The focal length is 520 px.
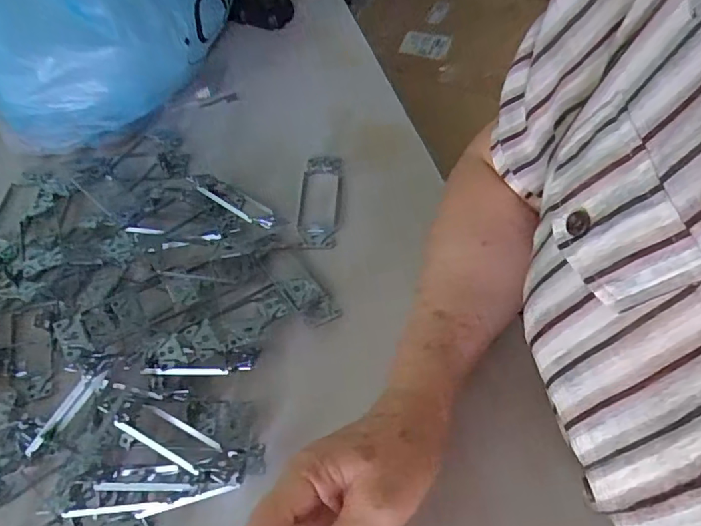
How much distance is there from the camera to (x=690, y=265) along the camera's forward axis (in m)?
0.219

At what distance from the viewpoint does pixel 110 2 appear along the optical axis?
0.468m

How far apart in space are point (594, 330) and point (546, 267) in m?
0.043

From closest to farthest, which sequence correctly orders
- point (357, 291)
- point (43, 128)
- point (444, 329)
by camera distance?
point (444, 329)
point (357, 291)
point (43, 128)

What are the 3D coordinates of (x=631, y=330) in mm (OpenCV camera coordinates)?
(133, 32, 244)

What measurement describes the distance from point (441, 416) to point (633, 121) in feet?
0.630

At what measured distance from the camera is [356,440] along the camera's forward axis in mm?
296

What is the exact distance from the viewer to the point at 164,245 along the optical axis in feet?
1.473

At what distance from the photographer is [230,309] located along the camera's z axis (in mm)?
429

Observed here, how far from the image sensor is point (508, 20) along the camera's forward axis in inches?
47.65

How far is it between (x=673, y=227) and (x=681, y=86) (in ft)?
0.201

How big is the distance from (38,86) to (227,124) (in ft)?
0.604

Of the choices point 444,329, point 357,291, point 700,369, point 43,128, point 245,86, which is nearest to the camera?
point 700,369

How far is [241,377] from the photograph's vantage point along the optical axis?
39.7 cm

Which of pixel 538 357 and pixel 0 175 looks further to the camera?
pixel 0 175

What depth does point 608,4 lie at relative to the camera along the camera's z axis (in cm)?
27.0

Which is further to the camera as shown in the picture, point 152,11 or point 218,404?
point 152,11

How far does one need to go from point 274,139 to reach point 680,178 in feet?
1.459

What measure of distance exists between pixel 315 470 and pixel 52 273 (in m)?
0.317

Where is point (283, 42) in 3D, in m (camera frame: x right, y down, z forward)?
(-0.084, -0.276, 0.645)

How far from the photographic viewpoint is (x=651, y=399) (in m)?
0.237

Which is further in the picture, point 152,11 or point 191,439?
point 152,11

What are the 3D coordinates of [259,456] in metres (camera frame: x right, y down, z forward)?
(-0.065, 0.139, 0.371)
